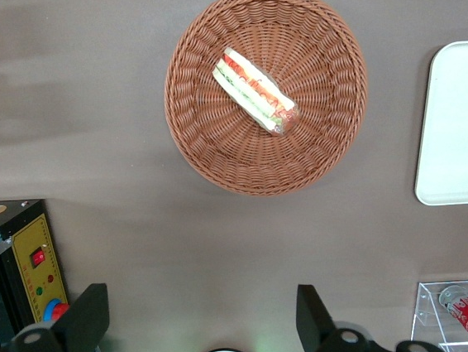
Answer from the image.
How distant is the sandwich from the gripper fingertips?
a: 96.6 cm
b: 55.2 cm
c: 31.5 cm
d: 18.0 cm
Answer:
c
How distant is the reddish-brown wicker basket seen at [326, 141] from the gripper fingertips?
a: 40.4 cm
b: 82.3 cm
Answer:
a
